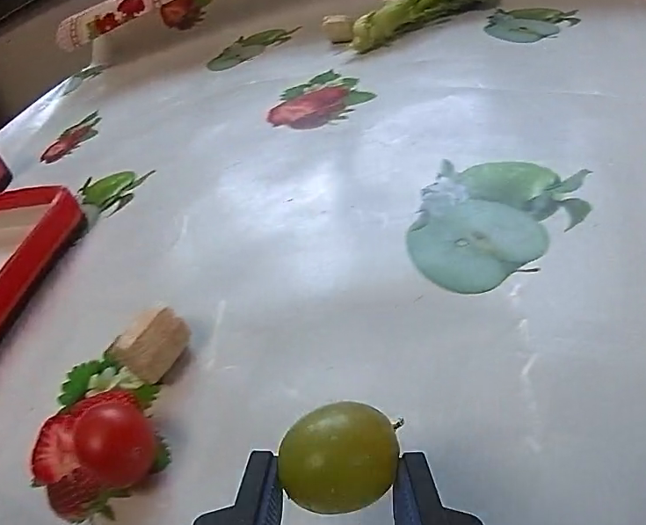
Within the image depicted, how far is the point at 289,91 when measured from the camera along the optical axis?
15.39 inches

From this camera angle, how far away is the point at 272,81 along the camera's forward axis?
419 mm

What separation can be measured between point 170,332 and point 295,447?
0.357 ft

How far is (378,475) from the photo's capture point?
4.37 inches

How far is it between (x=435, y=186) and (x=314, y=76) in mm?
191

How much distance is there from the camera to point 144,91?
1.683 feet

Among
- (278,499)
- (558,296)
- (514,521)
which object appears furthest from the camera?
(558,296)

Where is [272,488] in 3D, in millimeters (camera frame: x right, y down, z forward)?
(-11, 46, 103)

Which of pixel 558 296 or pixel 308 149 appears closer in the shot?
pixel 558 296

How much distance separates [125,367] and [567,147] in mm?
240

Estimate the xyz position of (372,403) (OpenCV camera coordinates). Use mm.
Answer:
(17, 47, 178)

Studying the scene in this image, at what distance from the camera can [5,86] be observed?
71.35 inches

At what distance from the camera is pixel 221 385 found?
0.665 feet

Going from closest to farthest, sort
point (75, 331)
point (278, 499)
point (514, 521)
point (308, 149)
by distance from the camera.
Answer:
1. point (278, 499)
2. point (514, 521)
3. point (75, 331)
4. point (308, 149)

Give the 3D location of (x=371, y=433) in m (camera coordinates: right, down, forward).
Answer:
(0.011, 0.037, 0.114)

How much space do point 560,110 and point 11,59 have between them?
2068mm

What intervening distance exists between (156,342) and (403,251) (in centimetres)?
10.9

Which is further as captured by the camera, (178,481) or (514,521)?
(178,481)

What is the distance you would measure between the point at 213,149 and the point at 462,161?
0.557 feet

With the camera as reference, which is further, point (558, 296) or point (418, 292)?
point (418, 292)

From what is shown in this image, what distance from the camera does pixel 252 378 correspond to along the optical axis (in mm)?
201

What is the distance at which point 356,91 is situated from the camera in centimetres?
35.9

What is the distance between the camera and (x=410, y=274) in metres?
0.22
